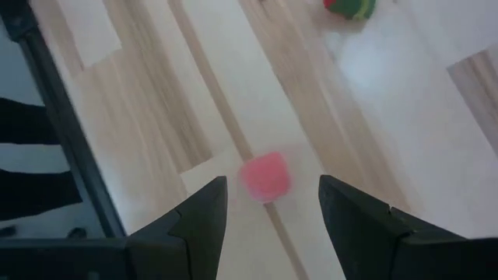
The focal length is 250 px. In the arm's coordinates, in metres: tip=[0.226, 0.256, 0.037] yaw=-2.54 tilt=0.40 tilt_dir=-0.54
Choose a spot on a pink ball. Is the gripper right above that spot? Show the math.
Pink ball: pixel (265, 176)
Going straight down, the gripper lands at: (279, 173)
Offset right in the image ≈ -0.008 m
Offset up in the image ≈ -0.002 m
Image right, in the arm's axes = (cos(yaw), sin(yaw)) = (cos(-2.54), sin(-2.54)) = (-0.824, -0.566)
Image up, in the arm's axes = (-sin(yaw), cos(yaw)) = (0.566, -0.824)
Move = offset right * image right + offset up * image up = -0.008 * (-0.824, -0.566) + (-0.002) * (0.566, -0.824) = (0.005, 0.006) m
Goal = tip + move = (0.226, 0.256) + (0.005, 0.006) = (0.231, 0.262) m
Length of the move = sqrt(0.005^2 + 0.006^2) = 0.008 m
Lined up (within 0.02 m)? 0.008 < 0.02, so yes
